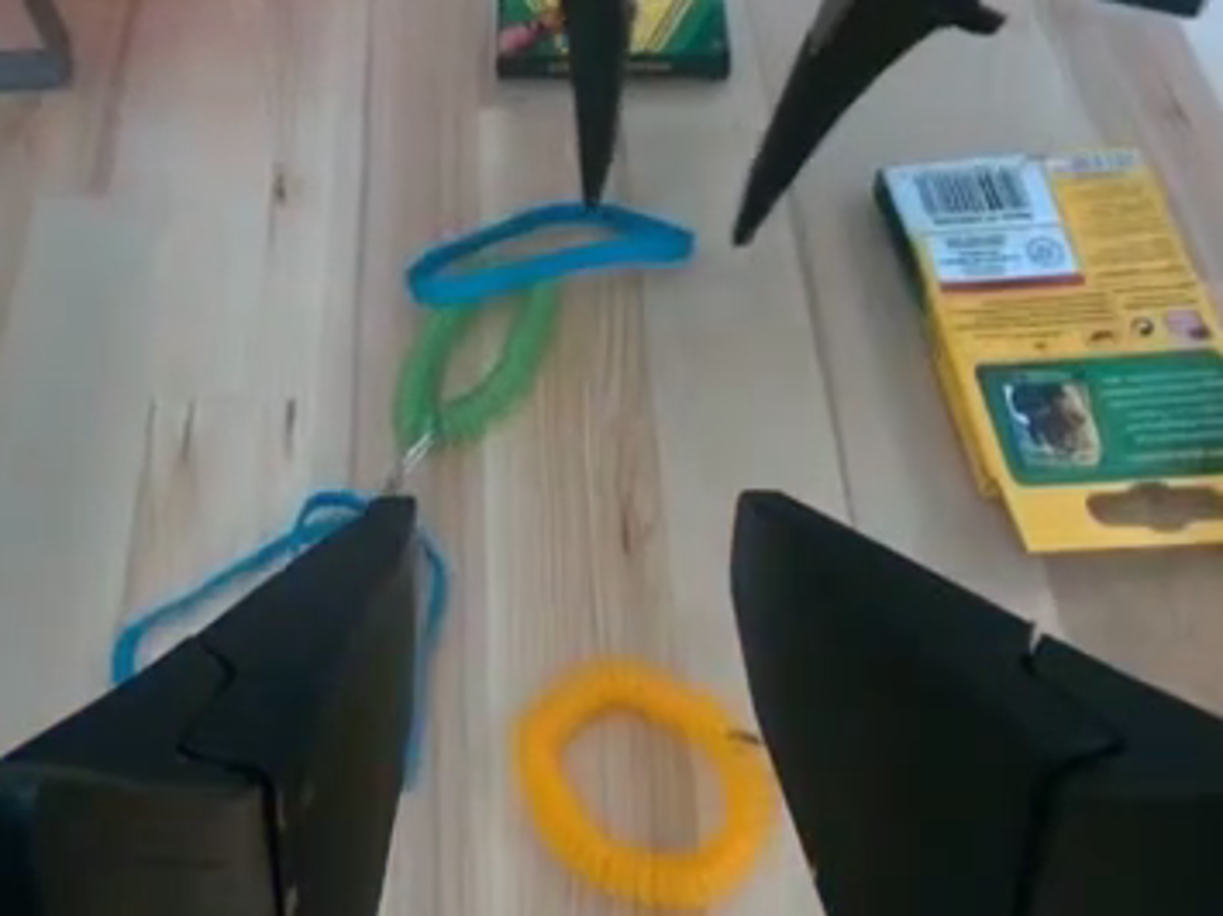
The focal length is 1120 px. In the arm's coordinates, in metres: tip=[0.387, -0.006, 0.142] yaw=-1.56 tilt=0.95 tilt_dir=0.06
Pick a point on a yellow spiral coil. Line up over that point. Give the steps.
Yellow spiral coil: pixel (659, 876)
Where the gripper would land: (587, 836)
Error right in the picture: about 0.015 m
Error up in the picture: about -0.007 m
Picture right, in the arm's axes = (cos(yaw), sin(yaw)) = (cos(-1.56), sin(-1.56)) = (0.011, -1.000)
Picture up, in the arm's axes = (-sin(yaw), cos(yaw)) = (1.000, 0.011)
Move = error right * picture right + error up * picture up = 0.015 * (0.011, -1.000) + (-0.007) * (1.000, 0.011) = (-0.007, -0.015) m
Goal = tip + move = (0.387, -0.006) + (-0.007, -0.015) = (0.380, -0.021) m
Distance to move = sqrt((-0.007)^2 + (-0.015)^2) = 0.017 m
Already lined up (within 0.02 m)? 0.017 < 0.02, so yes
